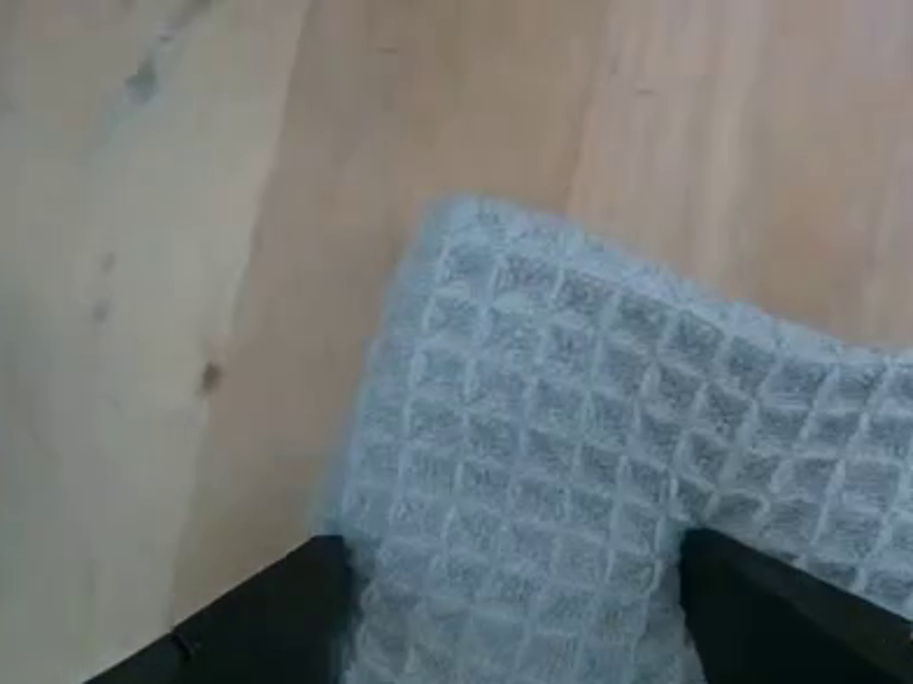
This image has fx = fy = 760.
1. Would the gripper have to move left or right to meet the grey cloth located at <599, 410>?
Right
